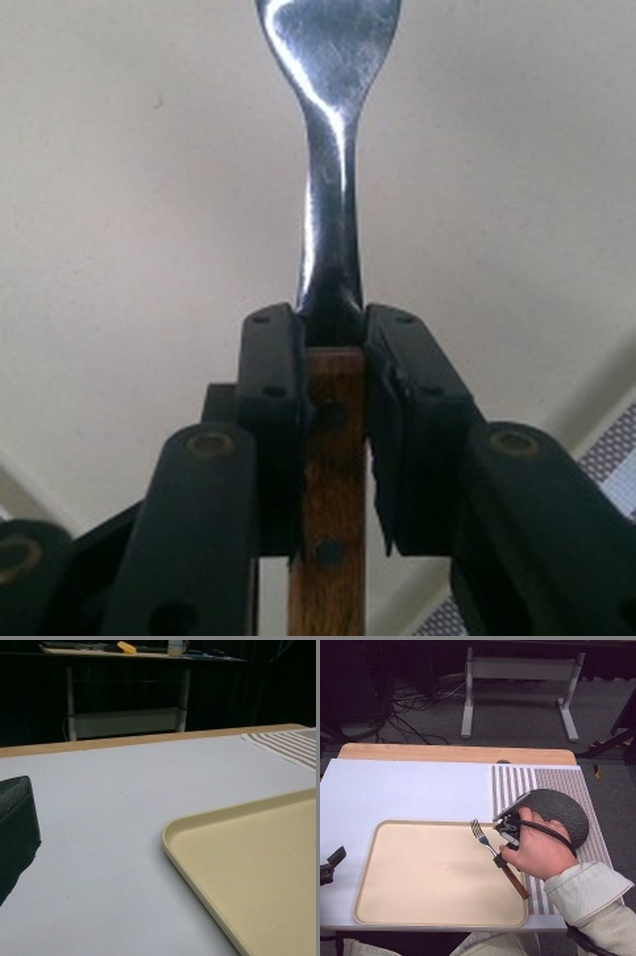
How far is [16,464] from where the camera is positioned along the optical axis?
0.200 meters

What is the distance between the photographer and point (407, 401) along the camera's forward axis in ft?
0.258

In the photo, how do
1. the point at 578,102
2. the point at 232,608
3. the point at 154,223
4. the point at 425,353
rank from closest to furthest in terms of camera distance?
the point at 232,608 → the point at 425,353 → the point at 578,102 → the point at 154,223

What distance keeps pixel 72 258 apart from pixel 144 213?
31 mm

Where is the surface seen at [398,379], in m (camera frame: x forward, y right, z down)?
(0.082, 0.011, 0.009)

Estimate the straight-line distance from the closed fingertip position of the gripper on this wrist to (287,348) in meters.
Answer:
0.026

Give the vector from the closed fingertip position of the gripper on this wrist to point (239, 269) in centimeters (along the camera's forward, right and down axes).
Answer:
(7.4, -2.7, -2.2)

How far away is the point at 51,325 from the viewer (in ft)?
0.645

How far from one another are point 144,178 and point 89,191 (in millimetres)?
21

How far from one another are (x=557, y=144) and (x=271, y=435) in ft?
0.455

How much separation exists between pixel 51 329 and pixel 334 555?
0.146 meters

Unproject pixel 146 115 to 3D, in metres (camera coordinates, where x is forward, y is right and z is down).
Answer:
(0.189, -0.057, -0.068)

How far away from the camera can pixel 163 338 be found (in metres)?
0.191

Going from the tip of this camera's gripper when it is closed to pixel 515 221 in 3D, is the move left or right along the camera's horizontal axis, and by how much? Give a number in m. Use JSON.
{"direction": "right", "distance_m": 0.057}

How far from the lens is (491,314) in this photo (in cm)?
17.5

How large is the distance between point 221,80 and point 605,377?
0.149 metres

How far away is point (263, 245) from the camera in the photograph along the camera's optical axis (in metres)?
0.185

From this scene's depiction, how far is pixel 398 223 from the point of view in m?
0.179

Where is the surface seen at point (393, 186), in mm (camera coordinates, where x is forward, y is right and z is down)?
(179, 23, -40)

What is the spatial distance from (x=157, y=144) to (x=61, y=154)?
0.036m

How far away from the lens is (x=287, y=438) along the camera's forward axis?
7.5cm

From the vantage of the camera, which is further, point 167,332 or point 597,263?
point 167,332

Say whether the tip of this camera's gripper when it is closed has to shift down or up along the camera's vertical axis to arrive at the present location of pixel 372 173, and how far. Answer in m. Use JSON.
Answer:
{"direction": "up", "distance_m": 0.051}

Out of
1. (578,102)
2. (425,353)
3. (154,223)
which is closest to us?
(425,353)

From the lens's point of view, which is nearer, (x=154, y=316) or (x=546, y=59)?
(x=546, y=59)

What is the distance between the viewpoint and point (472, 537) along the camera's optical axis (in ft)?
0.238

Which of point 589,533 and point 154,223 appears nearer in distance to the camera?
point 589,533
